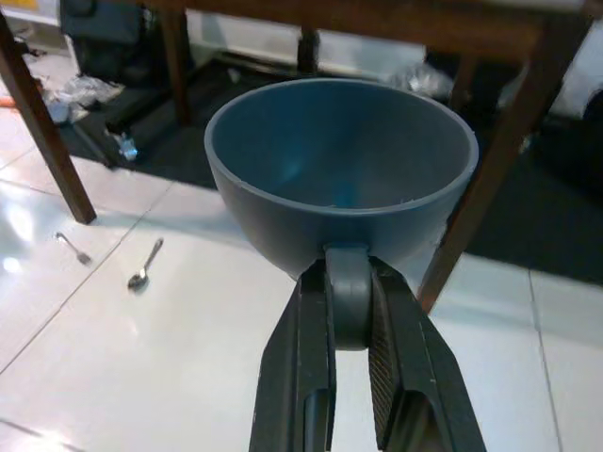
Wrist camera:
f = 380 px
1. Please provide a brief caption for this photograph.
Gripper at work above a tiled floor
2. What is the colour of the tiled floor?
The tiled floor is white.
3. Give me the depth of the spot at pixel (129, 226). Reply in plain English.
1034 mm, roughly.
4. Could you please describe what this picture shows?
A gripper holds a bowl above a shiny tiled floor on which a fork and a spoon lie, with wooden furniture legs and assorted items in the background.
